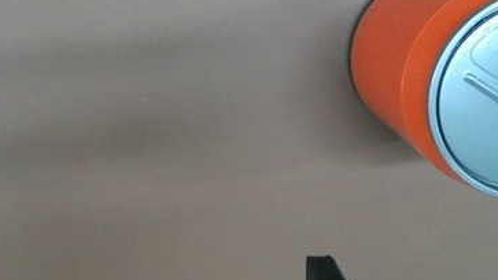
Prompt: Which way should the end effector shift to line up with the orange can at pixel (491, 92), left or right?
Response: Right

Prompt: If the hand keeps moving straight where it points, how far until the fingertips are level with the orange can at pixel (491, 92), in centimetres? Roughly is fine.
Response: 23 cm

